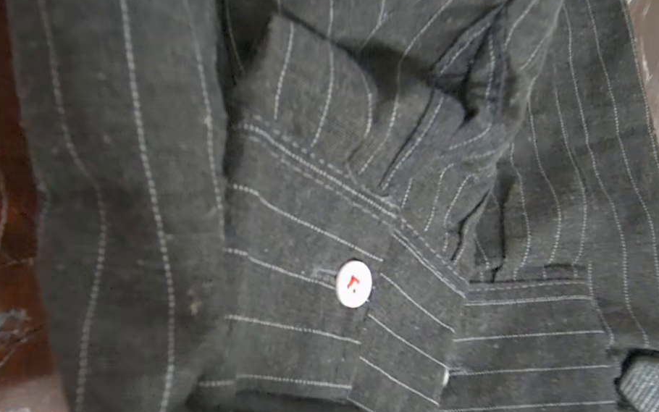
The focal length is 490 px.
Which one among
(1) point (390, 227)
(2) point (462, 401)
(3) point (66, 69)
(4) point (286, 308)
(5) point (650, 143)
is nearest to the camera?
(3) point (66, 69)

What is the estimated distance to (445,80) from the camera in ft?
0.520

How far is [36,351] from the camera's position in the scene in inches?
4.04

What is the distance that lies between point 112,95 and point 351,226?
0.214 feet

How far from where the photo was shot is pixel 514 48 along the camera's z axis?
163 millimetres

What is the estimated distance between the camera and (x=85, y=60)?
8.0cm

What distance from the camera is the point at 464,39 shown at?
0.509 ft

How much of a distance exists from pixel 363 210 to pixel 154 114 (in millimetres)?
61

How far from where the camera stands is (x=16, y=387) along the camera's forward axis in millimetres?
100

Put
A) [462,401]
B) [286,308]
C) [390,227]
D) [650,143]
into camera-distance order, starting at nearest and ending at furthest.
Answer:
1. [286,308]
2. [390,227]
3. [462,401]
4. [650,143]

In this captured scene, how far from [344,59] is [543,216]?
0.379 feet

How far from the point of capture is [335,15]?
0.122 m

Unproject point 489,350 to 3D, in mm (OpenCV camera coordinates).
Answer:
(55, 48, 173)

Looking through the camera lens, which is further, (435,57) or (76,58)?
(435,57)

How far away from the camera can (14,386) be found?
0.100 m

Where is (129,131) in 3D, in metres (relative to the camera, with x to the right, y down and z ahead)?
(-0.035, -0.012, 0.083)

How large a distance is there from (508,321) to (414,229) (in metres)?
0.059

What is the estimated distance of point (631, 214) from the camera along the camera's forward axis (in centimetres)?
20.3

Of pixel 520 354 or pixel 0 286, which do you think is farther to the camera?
pixel 520 354

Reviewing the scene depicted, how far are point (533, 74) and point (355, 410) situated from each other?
11.8 cm

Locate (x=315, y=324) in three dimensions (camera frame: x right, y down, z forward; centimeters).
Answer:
(-0.4, 2.8, 12.1)

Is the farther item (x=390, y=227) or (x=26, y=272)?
(x=390, y=227)

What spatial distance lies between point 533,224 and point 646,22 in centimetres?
25.7
